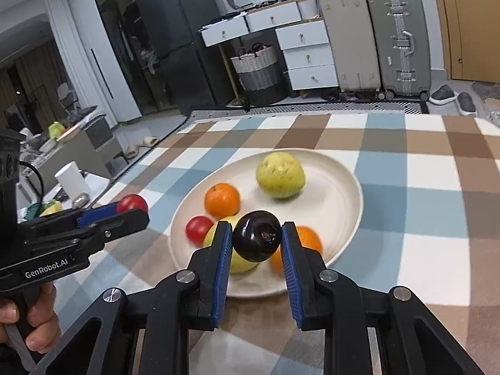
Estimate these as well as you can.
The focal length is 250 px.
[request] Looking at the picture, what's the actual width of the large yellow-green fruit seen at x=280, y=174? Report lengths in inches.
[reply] 2.0 in.
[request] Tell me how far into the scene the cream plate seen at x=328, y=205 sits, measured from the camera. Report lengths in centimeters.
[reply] 24.1 cm.
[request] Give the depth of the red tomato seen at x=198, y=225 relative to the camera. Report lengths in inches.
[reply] 9.3 in.
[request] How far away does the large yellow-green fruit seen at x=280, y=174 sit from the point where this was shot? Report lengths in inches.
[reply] 9.6 in.
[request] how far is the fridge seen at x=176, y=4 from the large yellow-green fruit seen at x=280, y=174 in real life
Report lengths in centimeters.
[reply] 231.6 cm.
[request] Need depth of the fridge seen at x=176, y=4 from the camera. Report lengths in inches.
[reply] 70.5 in.
